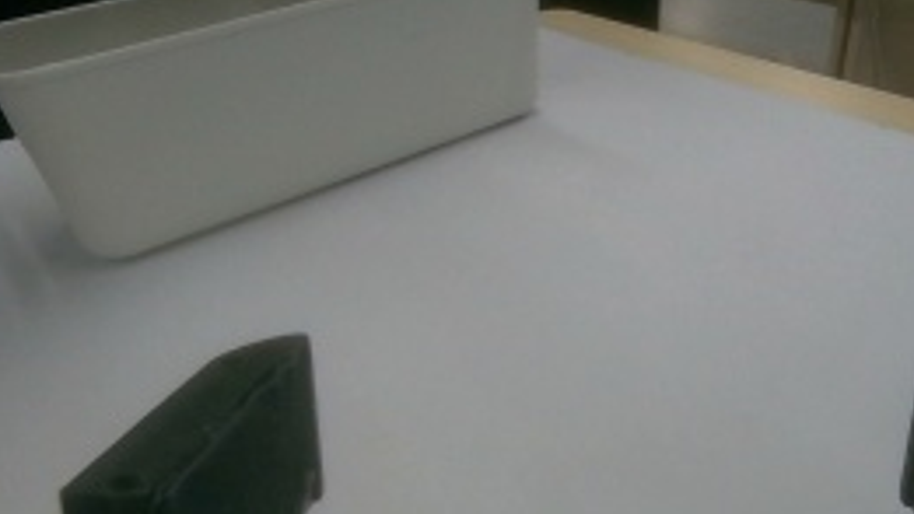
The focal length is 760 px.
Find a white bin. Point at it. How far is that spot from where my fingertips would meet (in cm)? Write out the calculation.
Where the fingertips would meet: at (601, 369), depth ≈ 11.2 cm
White bin: at (204, 96), depth ≈ 34.1 cm
Ahead = object depth - fingertip depth = 34.1 - 11.2 = 22.9 cm
Right of the fingertips ≈ -16.0 cm
Down from the fingertips ≈ -11.0 cm
Straight-line distance = √(ahead² + right² + down²) = √(22.9² + (-16.0)² + (-11.0)²) = 30.0 cm
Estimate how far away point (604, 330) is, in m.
0.30
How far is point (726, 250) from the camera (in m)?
0.34
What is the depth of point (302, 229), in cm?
37.4
